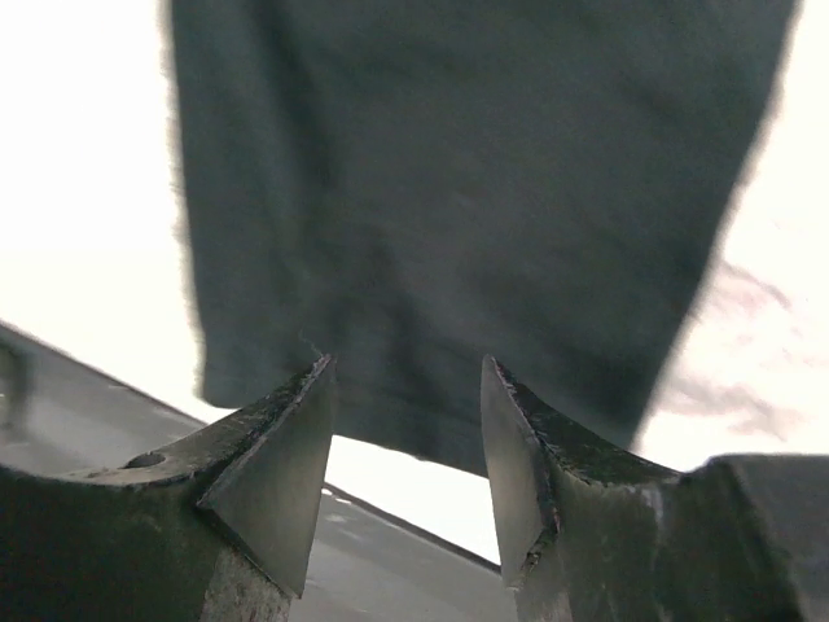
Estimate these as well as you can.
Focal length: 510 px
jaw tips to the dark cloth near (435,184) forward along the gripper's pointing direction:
0.085 m
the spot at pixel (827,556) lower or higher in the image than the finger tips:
lower
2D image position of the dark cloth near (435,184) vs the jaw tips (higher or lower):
higher
